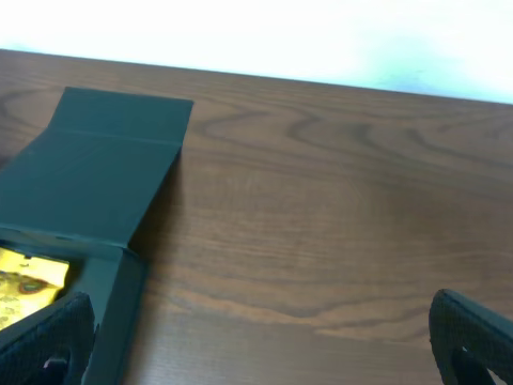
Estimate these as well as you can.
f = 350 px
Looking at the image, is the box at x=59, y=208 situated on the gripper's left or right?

left

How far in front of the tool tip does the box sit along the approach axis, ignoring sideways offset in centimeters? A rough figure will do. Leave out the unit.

27

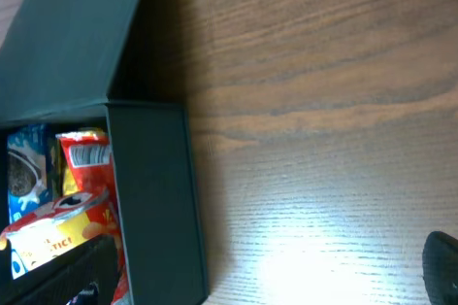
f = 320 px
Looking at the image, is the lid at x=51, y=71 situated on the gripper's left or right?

left

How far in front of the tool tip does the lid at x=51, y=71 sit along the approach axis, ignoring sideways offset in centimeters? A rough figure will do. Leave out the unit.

18

